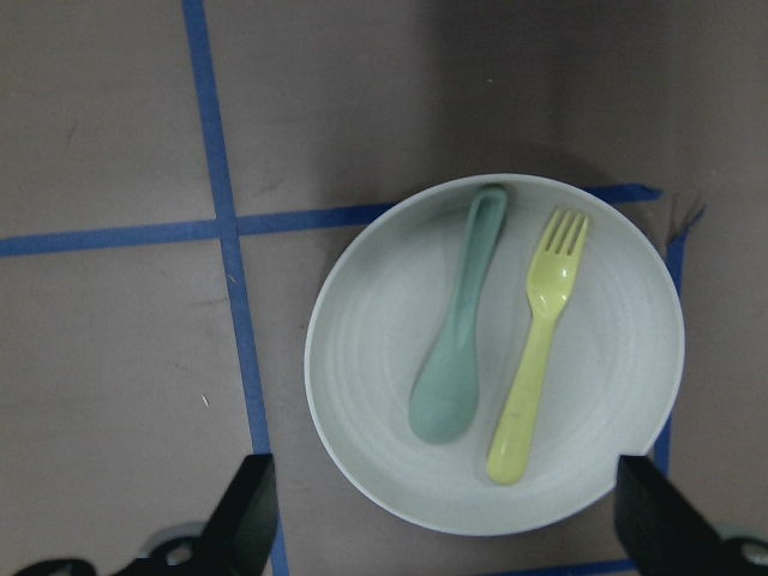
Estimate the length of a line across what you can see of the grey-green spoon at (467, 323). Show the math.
Real size ~ 13.5 cm
Edges: (431, 441), (506, 203)
Size in pixels = sqrt((506 - 431)**2 + (441 - 203)**2) = 250 px
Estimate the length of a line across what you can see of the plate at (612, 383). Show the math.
Real size ~ 19.8 cm
Edges: (359, 488), (627, 220)
Size in pixels = sqrt((627 - 359)**2 + (488 - 220)**2) = 379 px
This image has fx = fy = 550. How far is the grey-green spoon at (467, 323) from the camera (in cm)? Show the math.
Depth = focal length * real size / size in pixels = 550 * 13.5 / 250 = 29.7 cm
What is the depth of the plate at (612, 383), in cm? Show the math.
Depth = focal length * real size / size in pixels = 550 * 19.8 / 379 = 28.7 cm
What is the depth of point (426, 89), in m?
0.27
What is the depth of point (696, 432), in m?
0.32
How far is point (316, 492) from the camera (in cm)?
32.0
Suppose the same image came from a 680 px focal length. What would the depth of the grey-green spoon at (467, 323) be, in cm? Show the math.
Depth = focal length * real size / size in pixels = 680 * 13.5 / 250 = 36.7 cm
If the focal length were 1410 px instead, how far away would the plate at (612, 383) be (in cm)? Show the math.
Depth = focal length * real size / size in pixels = 1410 * 19.8 / 379 = 73.7 cm
